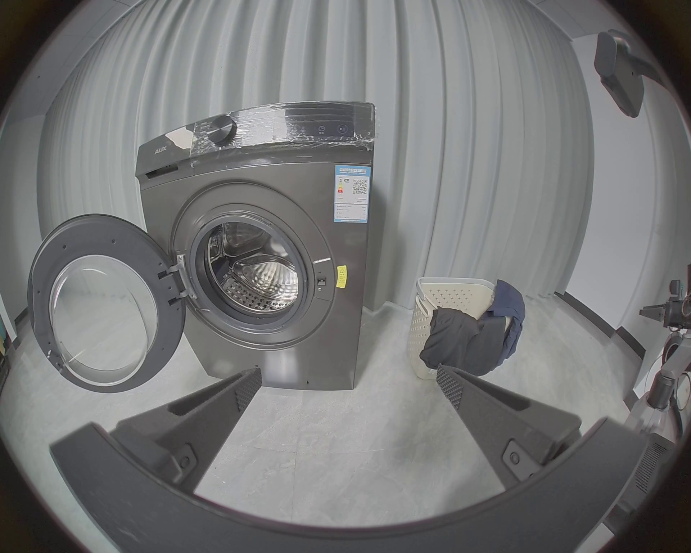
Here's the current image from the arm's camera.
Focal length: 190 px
- distance from camera to pixel (x=461, y=327): 492 mm
- depth of pixel (x=372, y=107): 274 mm
- distance from pixel (x=372, y=107) to pixel (x=279, y=157): 201 mm
- pixel (x=367, y=294) distance from viewpoint: 1079 mm
- pixel (x=211, y=377) compared to pixel (x=279, y=157), nearer: Pixel (x=279, y=157)
- straight-line distance pixel (x=211, y=377) to pixel (x=461, y=327): 952 mm
